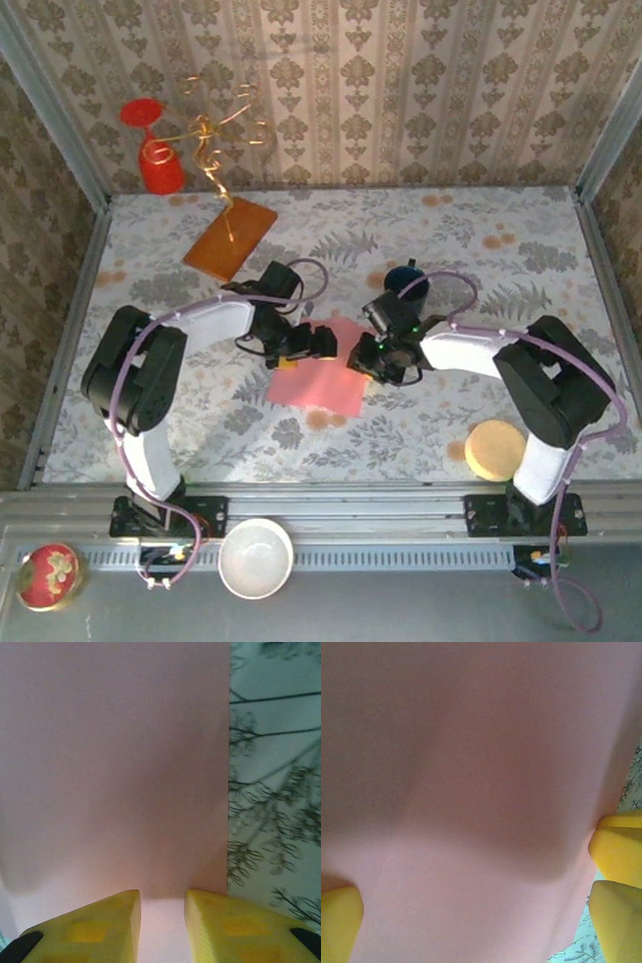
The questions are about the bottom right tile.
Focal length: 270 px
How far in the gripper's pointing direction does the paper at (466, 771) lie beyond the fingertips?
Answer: 21mm.
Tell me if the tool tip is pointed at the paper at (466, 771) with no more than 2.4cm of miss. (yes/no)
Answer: No.
